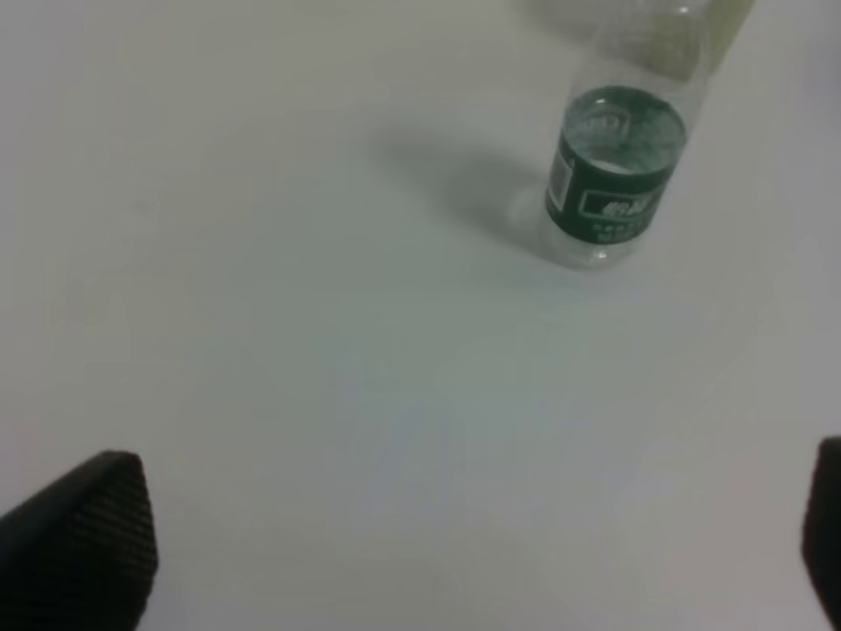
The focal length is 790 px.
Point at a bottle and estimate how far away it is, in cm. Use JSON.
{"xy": [640, 82], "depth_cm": 31.5}
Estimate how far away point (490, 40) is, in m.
0.515
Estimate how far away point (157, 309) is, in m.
0.370
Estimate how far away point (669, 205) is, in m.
0.434
